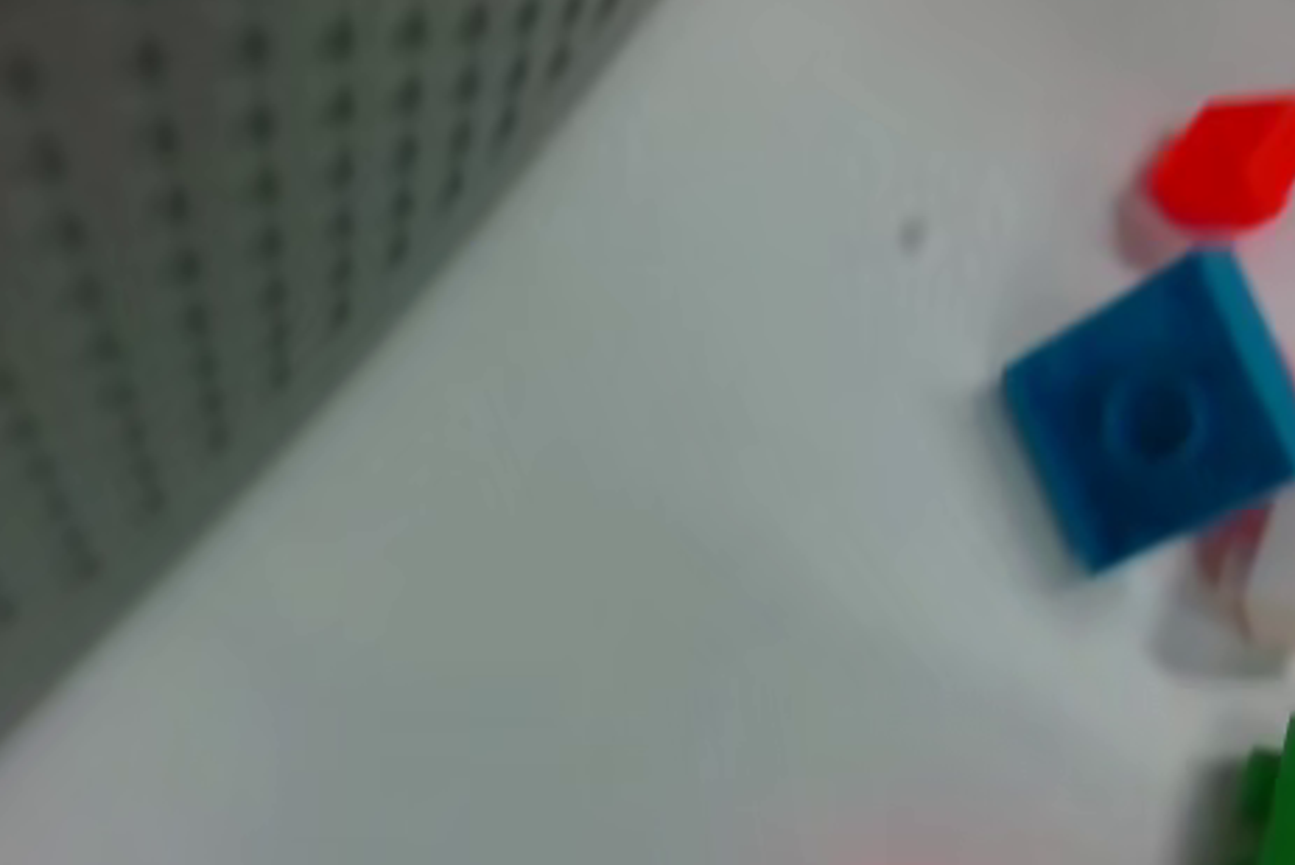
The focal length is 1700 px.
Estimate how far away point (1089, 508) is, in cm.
23.8
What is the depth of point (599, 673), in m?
0.234
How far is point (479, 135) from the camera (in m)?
0.196
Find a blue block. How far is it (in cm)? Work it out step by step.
Pixel: (1162, 418)
Endpoints: (1107, 309), (1208, 521)
Size in pixels = sqrt((1208 - 1107)**2 + (521 - 309)**2) = 235 px
Real size ~ 3.1 cm
Depth = focal length * real size / size in pixels = 1700 * 3.1 / 235 = 22.4 cm
